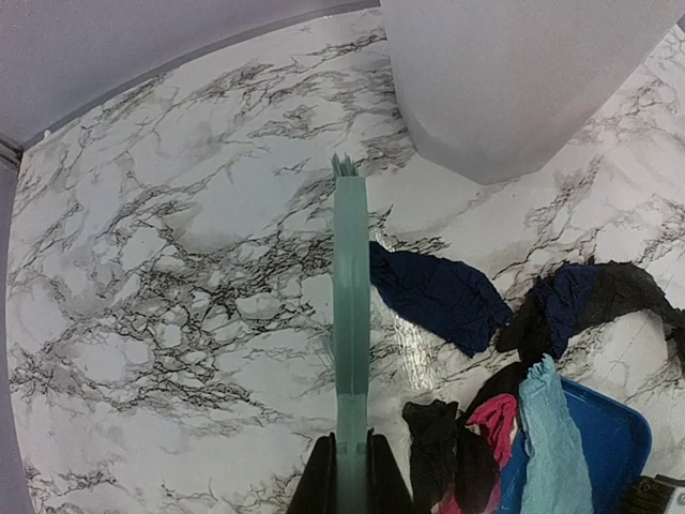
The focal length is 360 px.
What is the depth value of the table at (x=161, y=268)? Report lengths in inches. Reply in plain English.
The z-distance from the camera to the table at (x=161, y=268) is 12.4 in.
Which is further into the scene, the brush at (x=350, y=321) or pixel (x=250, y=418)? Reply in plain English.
Checking the brush at (x=350, y=321) against pixel (x=250, y=418), the farther from the camera turns out to be pixel (x=250, y=418).
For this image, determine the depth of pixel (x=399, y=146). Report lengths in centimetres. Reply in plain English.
The depth of pixel (x=399, y=146) is 31.8 cm.
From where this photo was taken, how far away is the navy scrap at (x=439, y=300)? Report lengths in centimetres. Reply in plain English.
The distance from the camera to the navy scrap at (x=439, y=300) is 27.2 cm.
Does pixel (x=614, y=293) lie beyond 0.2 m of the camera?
Yes
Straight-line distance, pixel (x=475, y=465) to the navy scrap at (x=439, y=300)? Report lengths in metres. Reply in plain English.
As the crow flies, pixel (x=475, y=465) to the navy scrap at (x=439, y=300) is 0.129 m.
